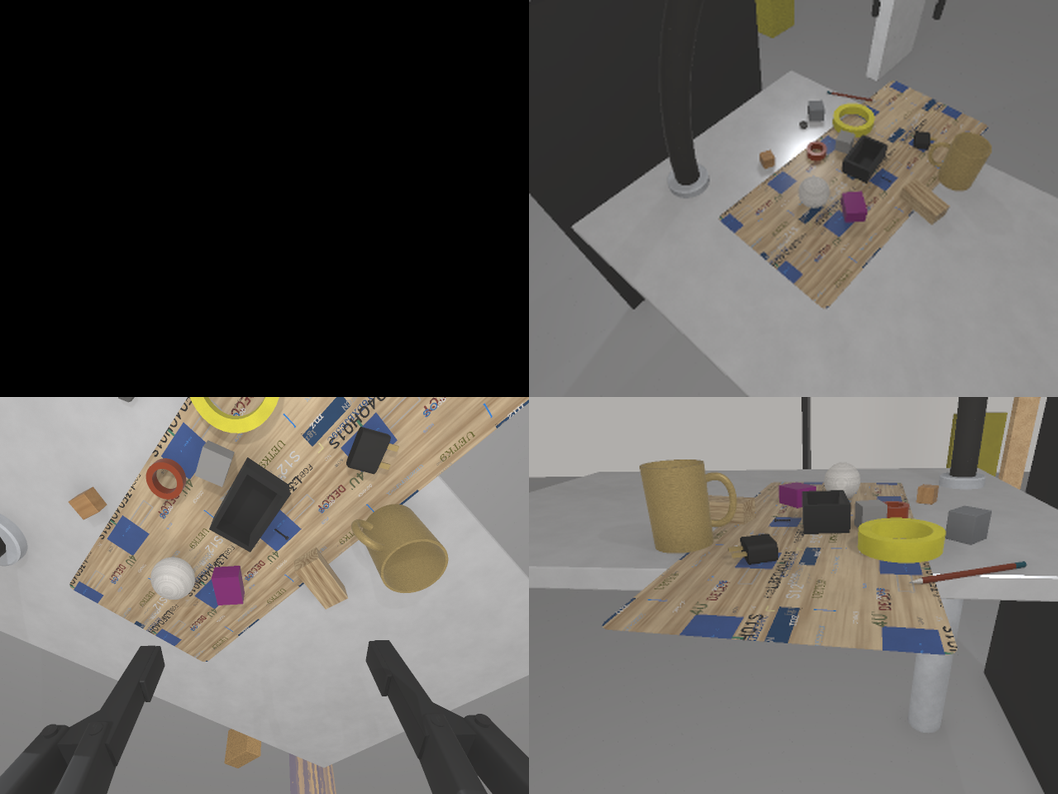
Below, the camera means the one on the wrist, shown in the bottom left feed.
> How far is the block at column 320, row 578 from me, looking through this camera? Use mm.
It's roughly 476 mm from the lens.
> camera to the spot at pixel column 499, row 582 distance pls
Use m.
Around 0.511 m.
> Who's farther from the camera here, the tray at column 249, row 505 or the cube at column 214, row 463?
the tray
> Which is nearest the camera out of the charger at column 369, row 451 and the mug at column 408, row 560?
The charger, I think.
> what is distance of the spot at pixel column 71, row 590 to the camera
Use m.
That's 0.547 m.
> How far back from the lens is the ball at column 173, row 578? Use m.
0.451 m.
